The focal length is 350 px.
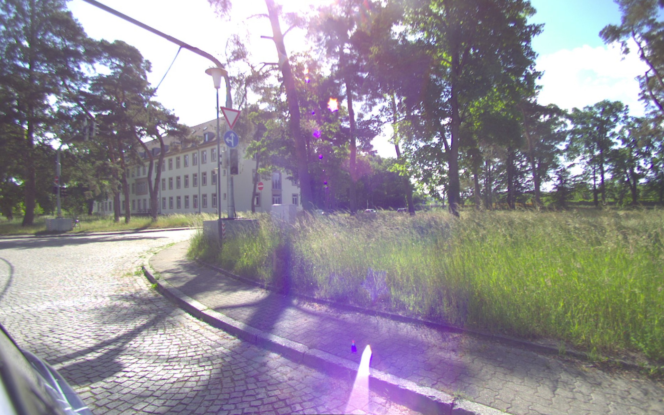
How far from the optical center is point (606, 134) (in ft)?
259

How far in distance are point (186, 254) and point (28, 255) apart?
6.13m

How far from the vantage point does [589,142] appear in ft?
254

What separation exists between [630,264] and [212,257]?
8359 millimetres

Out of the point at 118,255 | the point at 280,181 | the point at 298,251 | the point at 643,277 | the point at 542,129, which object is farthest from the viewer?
the point at 280,181

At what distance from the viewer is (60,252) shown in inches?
515

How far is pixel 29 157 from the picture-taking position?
2833cm

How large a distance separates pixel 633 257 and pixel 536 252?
94 centimetres

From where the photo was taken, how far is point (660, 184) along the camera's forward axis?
7545 cm

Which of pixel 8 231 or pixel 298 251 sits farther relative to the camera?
pixel 8 231

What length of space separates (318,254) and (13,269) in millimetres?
8427

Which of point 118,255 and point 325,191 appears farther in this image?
point 325,191

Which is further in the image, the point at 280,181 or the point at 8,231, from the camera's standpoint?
the point at 280,181

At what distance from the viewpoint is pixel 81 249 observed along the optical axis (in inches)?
559

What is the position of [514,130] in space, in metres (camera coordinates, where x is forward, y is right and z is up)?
(17.64, 9.61, 3.78)

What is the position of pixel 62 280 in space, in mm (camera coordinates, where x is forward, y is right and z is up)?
(7524, -5778, -1586)

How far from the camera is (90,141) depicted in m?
27.0

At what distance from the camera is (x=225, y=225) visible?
9.32 metres

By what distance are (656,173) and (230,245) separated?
99612mm

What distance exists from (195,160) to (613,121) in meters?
90.9

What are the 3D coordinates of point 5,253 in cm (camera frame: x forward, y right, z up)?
(1327, -1236, -176)

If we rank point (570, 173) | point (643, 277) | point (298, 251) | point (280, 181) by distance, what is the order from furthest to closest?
point (570, 173), point (280, 181), point (298, 251), point (643, 277)

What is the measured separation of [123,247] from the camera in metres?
15.6
